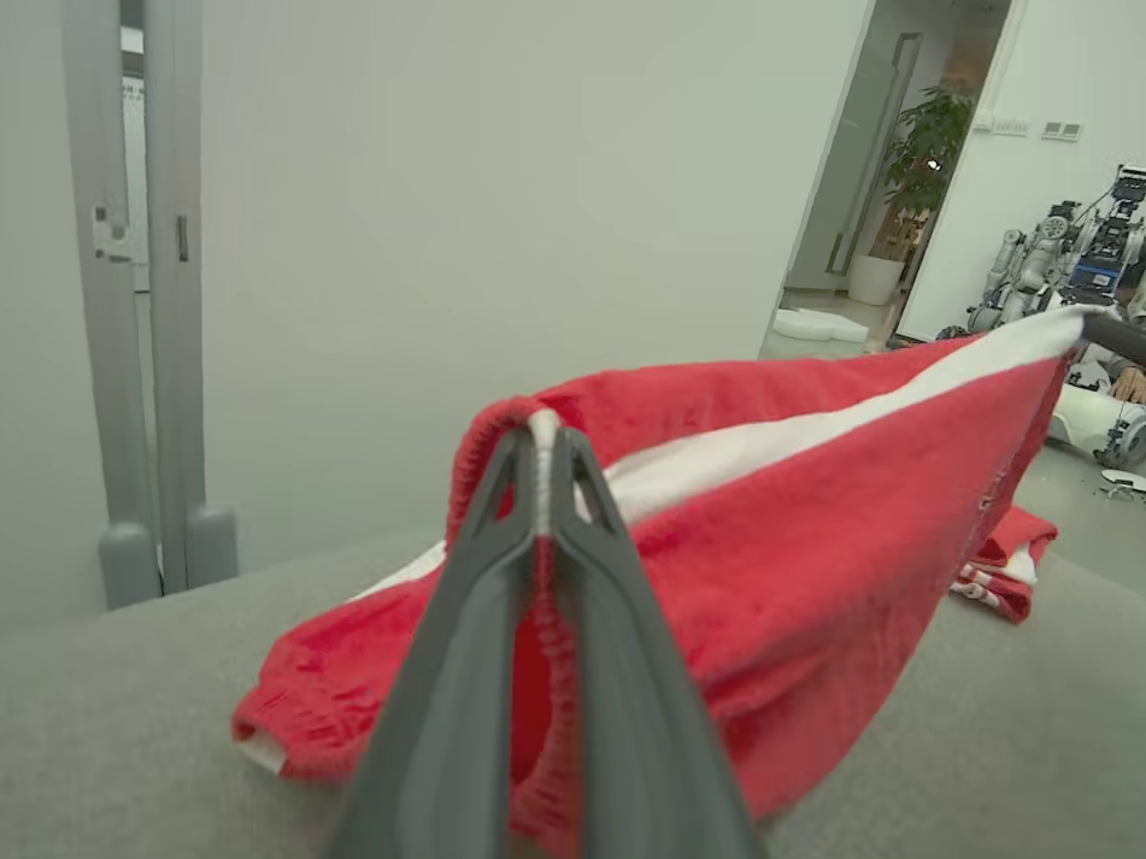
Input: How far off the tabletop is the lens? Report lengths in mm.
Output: 188 mm.
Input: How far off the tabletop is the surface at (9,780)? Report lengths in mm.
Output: 0 mm.
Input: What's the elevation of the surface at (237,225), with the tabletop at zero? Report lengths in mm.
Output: 153 mm.
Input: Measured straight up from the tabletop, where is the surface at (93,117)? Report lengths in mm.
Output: 218 mm.
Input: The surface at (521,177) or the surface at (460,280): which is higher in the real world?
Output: The surface at (521,177).
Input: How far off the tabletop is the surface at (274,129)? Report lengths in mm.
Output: 231 mm.
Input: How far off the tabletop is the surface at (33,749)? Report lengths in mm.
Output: 0 mm.
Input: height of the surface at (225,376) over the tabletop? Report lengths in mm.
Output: 22 mm.
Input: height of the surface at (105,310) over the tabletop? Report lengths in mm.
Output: 81 mm.
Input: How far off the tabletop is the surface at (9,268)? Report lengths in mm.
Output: 111 mm.
